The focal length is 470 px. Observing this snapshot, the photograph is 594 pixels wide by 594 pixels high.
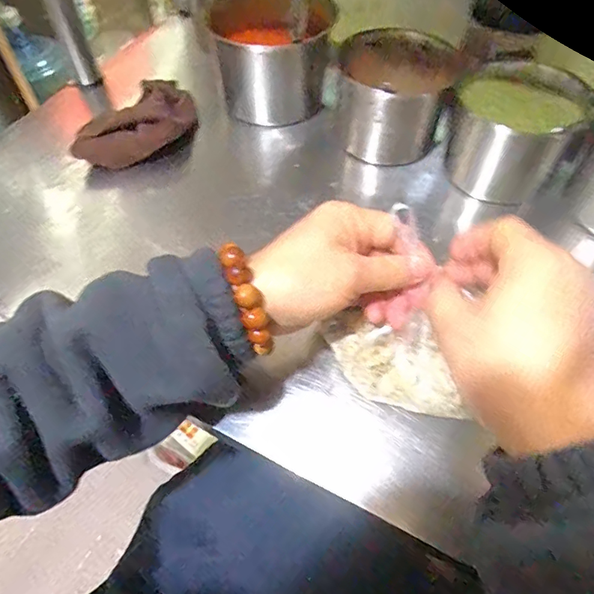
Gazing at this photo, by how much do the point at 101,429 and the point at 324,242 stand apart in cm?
17.8

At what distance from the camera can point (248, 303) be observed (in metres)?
0.28

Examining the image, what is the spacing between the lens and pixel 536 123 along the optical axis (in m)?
0.47

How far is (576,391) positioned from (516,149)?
36.4cm

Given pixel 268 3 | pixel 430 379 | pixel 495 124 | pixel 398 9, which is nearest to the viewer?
pixel 430 379

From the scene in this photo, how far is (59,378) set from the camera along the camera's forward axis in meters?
0.28

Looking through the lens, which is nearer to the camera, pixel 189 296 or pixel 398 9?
pixel 189 296

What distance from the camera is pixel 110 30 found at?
6.319ft

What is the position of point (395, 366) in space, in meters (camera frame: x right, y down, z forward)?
(0.072, 0.051, 0.346)

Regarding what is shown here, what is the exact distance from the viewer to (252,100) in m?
0.61

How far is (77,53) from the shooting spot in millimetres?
638

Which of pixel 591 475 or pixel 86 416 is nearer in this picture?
pixel 591 475

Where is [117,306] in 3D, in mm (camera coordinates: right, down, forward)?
(-106, 6, 279)

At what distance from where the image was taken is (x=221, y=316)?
27.9cm

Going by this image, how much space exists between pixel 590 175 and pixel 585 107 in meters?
0.07

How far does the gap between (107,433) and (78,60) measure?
0.57 metres

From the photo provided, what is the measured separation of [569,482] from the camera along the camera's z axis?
0.19 metres

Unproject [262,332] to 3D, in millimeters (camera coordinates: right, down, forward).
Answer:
(-21, 22, 296)

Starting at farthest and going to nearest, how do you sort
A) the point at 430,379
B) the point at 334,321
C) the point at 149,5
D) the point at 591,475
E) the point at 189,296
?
the point at 149,5
the point at 334,321
the point at 430,379
the point at 189,296
the point at 591,475

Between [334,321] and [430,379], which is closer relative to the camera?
[430,379]

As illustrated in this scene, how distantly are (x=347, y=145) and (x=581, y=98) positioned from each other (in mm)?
249

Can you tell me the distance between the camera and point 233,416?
1.254 feet

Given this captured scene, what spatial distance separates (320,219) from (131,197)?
334 mm
